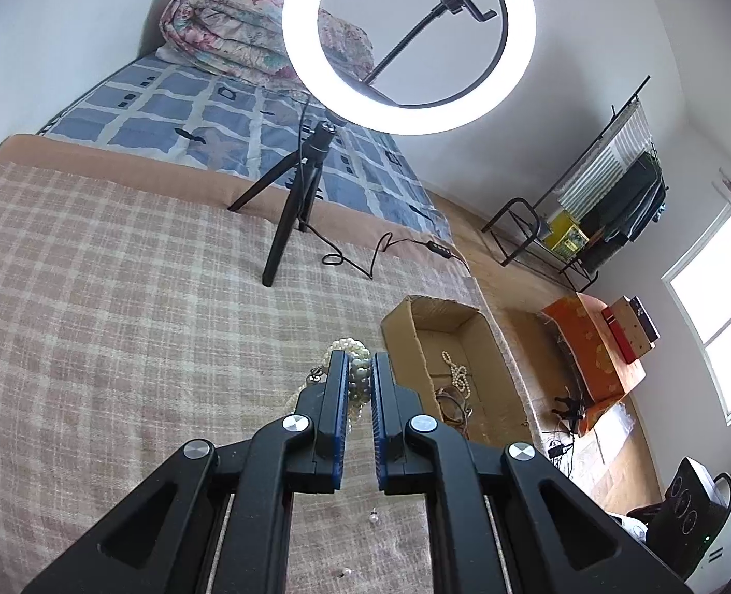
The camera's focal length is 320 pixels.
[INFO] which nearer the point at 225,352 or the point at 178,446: The point at 178,446.
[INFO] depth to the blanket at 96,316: 9 inches.
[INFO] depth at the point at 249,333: 13 inches.
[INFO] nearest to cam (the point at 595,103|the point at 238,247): The point at 238,247.
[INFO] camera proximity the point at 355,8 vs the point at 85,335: The point at 85,335.
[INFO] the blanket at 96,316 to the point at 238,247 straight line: 8 inches.
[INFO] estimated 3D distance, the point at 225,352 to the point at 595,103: 102 inches.
